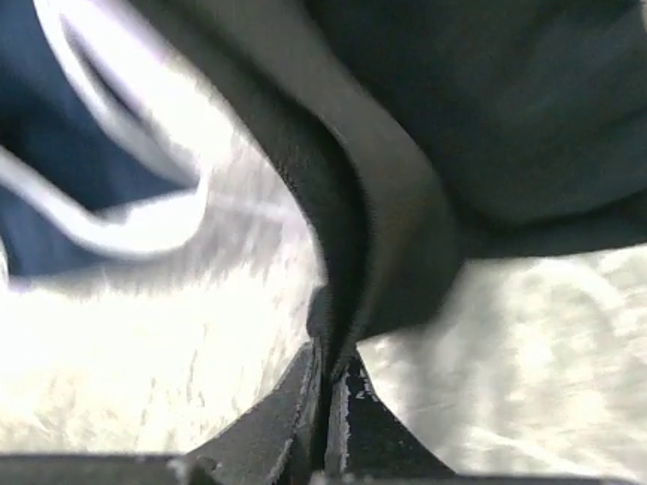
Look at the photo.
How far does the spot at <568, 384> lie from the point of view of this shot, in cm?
Along the camera's viewing axis, the spot at <568, 384> is 20.5cm out.
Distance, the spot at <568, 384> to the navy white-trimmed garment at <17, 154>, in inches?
The actual distance between the spot at <568, 384> and the navy white-trimmed garment at <17, 154> is close to 9.9in.
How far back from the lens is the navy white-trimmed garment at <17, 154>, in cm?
From where the picture was taken, the navy white-trimmed garment at <17, 154> is about 27.0cm away.
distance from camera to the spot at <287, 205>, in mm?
The distance from the camera to the spot at <287, 205> is 318mm.
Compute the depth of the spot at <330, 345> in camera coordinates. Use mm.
The spot at <330, 345> has a depth from the camera of 134mm.
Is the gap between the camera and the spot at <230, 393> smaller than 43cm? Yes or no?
yes
